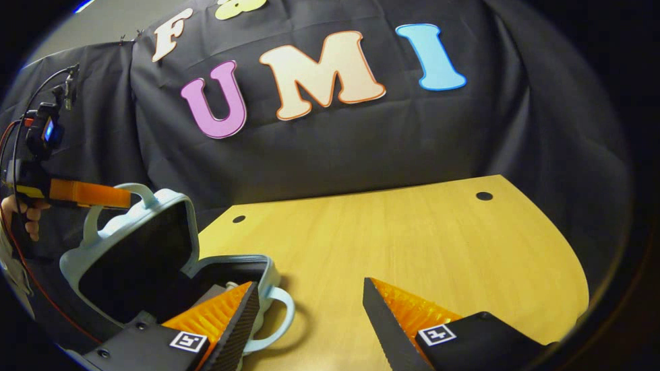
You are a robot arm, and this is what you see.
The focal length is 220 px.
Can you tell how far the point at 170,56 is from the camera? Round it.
The z-distance from the camera to the point at 170,56 is 64 centimetres.

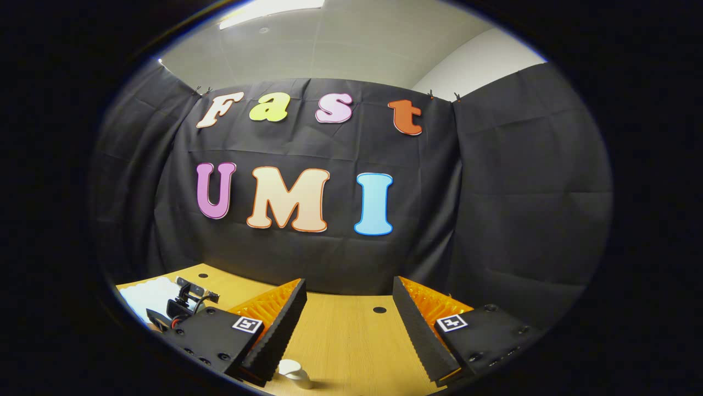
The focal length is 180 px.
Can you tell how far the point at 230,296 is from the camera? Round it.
The z-distance from the camera to the point at 230,296 is 54 centimetres.

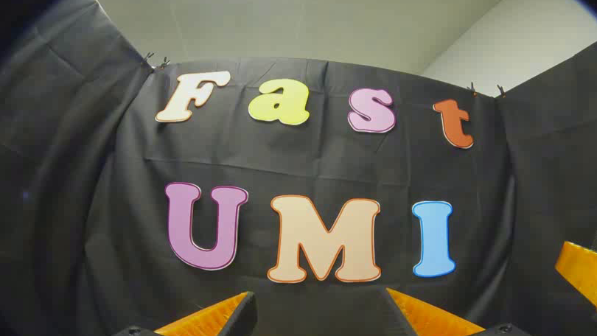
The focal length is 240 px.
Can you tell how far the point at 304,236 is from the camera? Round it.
The z-distance from the camera to the point at 304,236 is 65 centimetres.

